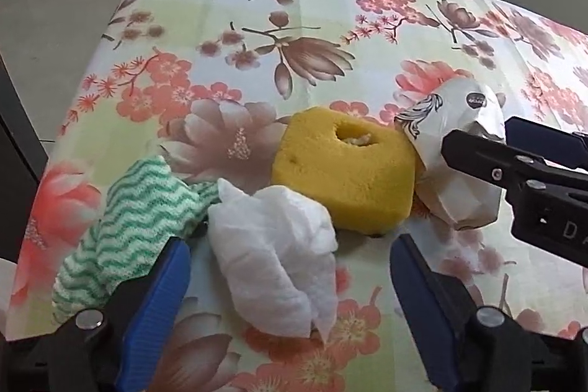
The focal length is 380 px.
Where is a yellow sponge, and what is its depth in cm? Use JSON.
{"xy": [353, 164], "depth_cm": 17.8}
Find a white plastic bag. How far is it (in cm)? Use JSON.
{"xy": [467, 105], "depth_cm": 19.1}
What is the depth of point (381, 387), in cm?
14.4
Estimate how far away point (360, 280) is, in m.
0.175
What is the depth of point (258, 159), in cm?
20.7
